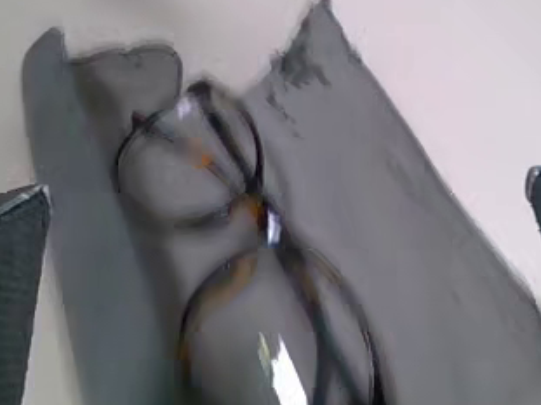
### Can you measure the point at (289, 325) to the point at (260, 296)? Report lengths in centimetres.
roughly 1.3 centimetres

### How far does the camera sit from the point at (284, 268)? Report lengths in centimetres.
21.5 centimetres from the camera.

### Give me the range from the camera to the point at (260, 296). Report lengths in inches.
Its depth is about 8.1 inches.

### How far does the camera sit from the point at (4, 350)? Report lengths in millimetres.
Its depth is about 80 millimetres.

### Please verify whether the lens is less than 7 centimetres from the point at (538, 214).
no

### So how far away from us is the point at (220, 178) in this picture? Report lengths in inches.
Approximately 9.2 inches.

